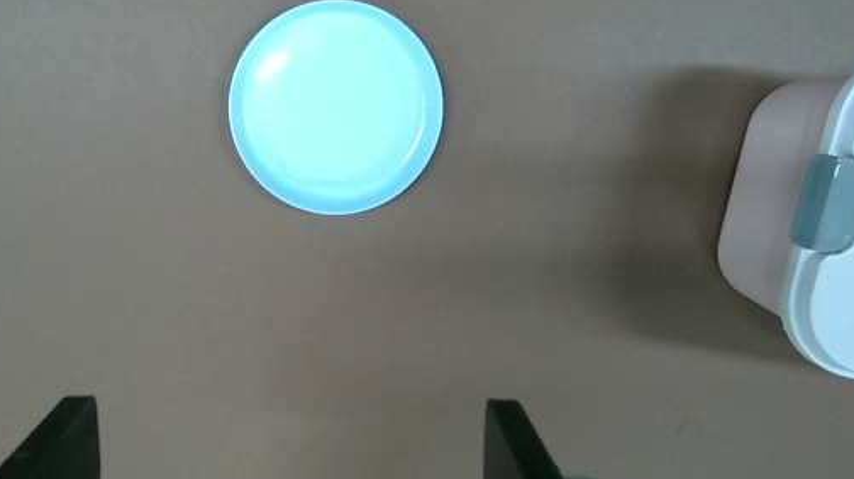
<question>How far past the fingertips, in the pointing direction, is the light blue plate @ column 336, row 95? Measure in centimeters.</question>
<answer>43.0 centimeters</answer>
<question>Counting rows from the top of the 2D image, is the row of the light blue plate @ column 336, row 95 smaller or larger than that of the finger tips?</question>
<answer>Smaller</answer>
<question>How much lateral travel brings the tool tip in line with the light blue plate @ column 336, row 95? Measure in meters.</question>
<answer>Right by 0.013 meters</answer>
